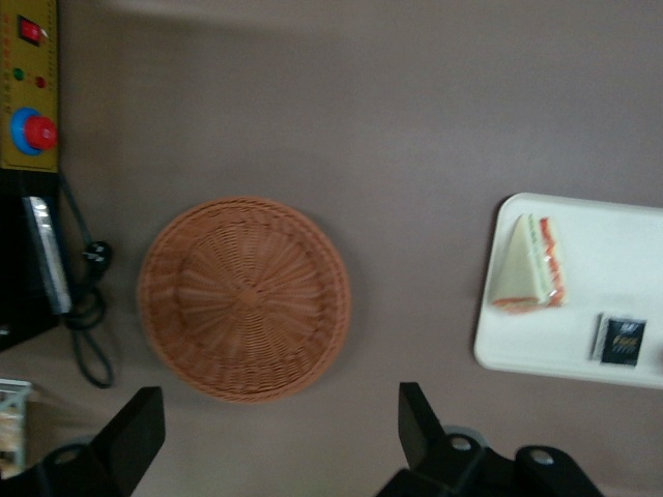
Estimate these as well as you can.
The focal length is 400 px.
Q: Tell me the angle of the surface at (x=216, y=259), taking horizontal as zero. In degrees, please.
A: 2 degrees
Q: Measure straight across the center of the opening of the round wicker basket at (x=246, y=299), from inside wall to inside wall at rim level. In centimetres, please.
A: 27.6 cm
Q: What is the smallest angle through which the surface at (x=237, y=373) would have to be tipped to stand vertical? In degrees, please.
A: 48 degrees
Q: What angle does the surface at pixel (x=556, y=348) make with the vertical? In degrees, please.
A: 89 degrees
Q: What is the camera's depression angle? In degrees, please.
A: 82 degrees
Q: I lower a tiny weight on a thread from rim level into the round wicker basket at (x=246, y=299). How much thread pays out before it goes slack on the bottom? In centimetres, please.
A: 4.2 cm
